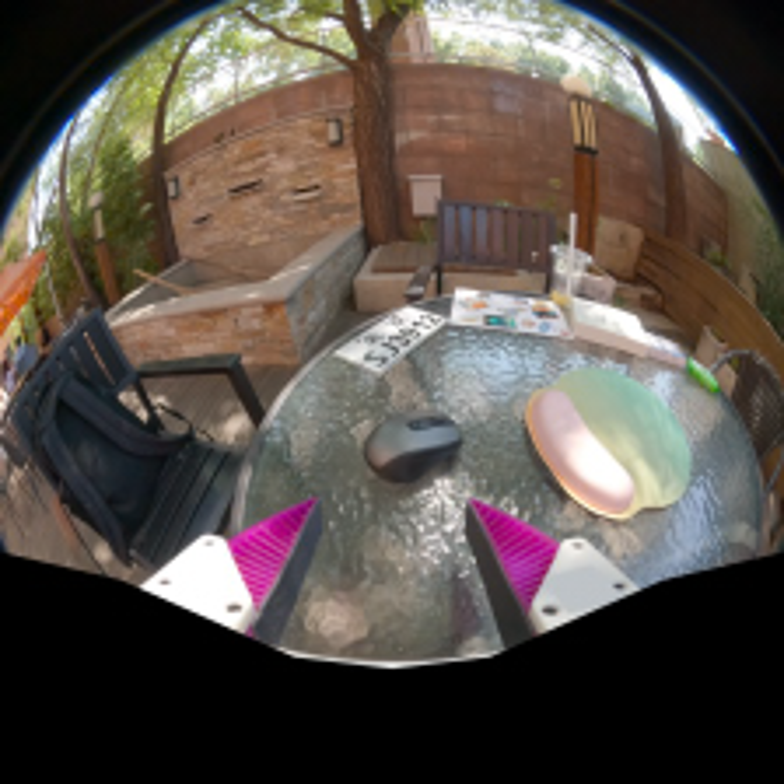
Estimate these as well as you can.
Is a gripper opening of 2 inches too small to fit around the dark grey computer mouse seen at 414,446? (Y/N)
=> Y
Answer farther or closer: relative to the camera, which way must the dark grey computer mouse seen at 414,446 move to reach the license plate seen at 386,337?
=> Farther
